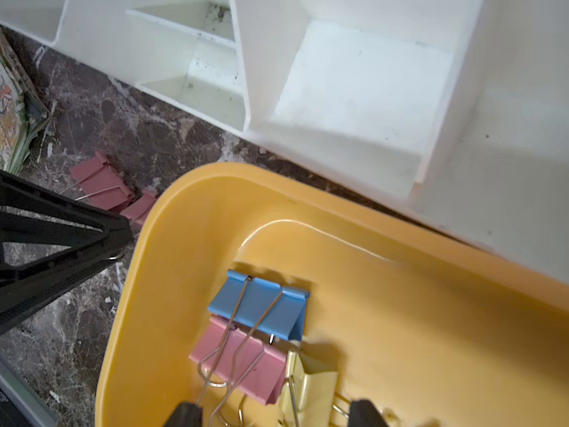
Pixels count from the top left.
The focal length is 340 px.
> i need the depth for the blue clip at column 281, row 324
17.2 cm
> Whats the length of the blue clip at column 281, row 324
5.1 cm
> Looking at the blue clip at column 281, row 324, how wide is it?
2.4 cm
